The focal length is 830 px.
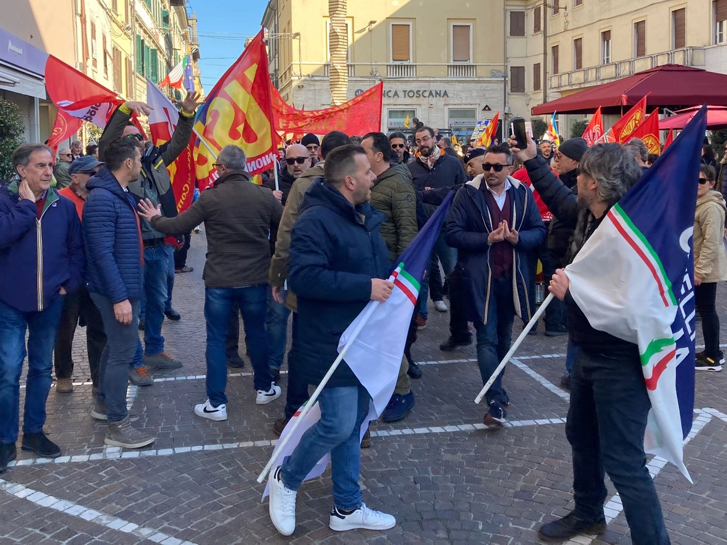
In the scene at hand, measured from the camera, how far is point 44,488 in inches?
180

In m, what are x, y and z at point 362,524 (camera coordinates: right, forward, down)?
(0.00, 3.96, 1.21)

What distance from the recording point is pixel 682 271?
341 cm

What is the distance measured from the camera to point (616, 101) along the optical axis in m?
11.7

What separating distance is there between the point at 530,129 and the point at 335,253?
2.17 m

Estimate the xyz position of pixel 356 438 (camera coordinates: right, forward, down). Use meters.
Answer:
(-0.03, 4.04, 0.81)

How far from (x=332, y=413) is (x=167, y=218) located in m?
2.38

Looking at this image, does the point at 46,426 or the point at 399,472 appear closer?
the point at 399,472

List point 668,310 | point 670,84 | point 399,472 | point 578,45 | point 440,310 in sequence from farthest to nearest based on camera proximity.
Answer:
1. point 578,45
2. point 670,84
3. point 440,310
4. point 399,472
5. point 668,310

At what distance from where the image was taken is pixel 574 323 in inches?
140

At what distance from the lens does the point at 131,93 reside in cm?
3287

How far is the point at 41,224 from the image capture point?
4882 mm

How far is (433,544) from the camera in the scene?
384 centimetres

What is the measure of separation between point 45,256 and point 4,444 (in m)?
1.12

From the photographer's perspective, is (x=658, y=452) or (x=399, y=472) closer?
(x=658, y=452)

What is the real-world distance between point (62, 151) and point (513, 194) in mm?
8273

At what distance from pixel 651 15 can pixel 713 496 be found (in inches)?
1437

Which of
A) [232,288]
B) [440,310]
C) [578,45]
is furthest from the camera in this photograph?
[578,45]

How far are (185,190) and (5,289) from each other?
290 cm

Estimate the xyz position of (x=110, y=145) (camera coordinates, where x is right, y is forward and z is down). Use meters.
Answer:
(-1.60, 5.25, -0.81)

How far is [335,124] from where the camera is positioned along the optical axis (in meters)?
12.5

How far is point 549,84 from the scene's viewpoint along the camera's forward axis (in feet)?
148

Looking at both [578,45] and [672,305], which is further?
[578,45]
